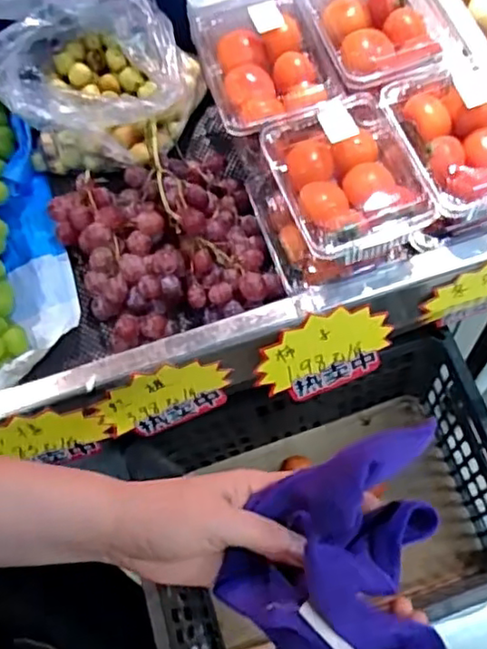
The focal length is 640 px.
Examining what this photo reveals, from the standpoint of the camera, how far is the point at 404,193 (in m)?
0.617

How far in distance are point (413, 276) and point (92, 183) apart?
38.8 cm

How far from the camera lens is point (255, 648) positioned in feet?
3.159

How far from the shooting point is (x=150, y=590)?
803 mm

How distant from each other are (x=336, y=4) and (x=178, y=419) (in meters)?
0.525

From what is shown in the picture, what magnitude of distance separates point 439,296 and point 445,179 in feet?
0.421

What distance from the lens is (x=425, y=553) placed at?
99.1 centimetres

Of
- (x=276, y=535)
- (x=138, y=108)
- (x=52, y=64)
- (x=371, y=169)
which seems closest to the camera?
(x=276, y=535)

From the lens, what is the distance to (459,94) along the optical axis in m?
0.689

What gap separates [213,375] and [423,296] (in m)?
0.244

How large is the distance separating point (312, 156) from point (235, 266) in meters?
0.143

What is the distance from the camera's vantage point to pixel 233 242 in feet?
2.370

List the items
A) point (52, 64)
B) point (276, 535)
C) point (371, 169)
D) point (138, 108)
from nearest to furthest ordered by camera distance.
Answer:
point (276, 535) → point (371, 169) → point (138, 108) → point (52, 64)

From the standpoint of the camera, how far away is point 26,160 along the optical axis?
0.824 meters

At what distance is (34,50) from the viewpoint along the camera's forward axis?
798 millimetres

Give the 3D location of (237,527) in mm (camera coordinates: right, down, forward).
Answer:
(-3, 119, 374)

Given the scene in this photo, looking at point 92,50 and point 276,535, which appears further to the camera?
point 92,50

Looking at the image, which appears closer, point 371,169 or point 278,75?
point 371,169

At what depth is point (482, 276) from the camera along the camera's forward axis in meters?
0.675

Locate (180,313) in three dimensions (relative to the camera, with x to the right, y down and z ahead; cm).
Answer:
(-7.1, -1.3, 73.3)

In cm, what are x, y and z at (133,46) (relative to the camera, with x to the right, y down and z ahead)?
(-12.0, -30.9, 72.5)

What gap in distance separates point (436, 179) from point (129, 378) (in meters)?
0.373

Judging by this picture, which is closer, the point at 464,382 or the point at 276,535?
the point at 276,535
